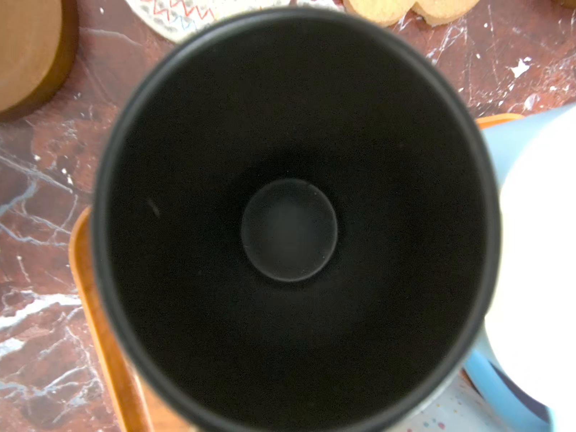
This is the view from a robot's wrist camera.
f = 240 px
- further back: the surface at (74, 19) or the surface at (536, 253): surface at (74, 19)
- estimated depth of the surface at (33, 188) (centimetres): 14.9
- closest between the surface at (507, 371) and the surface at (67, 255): surface at (507, 371)
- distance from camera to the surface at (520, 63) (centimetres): 16.2
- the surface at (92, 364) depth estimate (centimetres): 16.4
